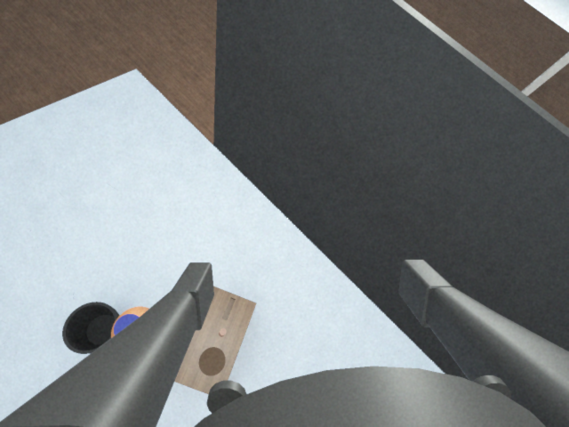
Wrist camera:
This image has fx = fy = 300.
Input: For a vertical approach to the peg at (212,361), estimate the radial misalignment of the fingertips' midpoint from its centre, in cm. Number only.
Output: 4.5
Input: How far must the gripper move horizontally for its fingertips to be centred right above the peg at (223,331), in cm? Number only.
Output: 1.7
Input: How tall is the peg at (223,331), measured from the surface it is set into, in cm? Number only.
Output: 4.3
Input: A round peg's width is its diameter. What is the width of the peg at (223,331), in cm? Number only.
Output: 0.9
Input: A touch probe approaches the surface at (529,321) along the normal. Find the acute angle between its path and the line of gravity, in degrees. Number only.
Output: 90
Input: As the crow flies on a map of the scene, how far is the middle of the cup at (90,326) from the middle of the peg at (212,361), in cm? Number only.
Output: 17.5
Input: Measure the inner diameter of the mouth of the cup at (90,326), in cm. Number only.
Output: 6.0
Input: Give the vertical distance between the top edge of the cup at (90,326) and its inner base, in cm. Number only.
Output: 5.2
